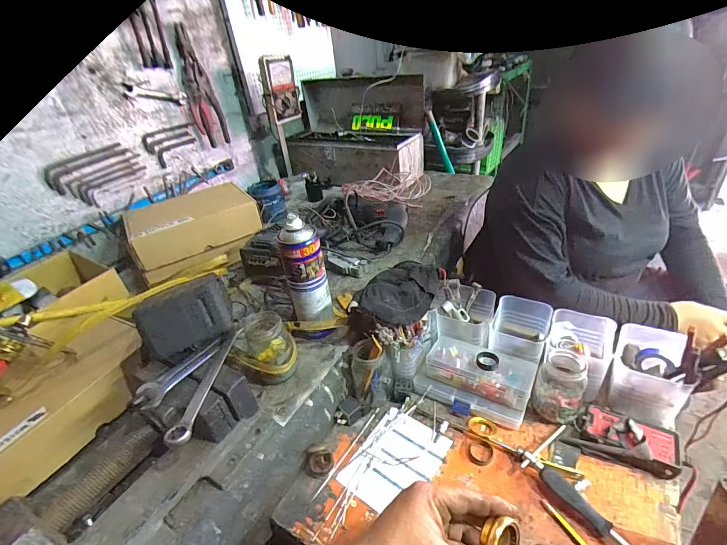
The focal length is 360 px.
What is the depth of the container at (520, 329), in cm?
62.5
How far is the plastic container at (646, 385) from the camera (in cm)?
54.3
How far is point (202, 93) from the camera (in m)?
0.961
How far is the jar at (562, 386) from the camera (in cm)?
53.8
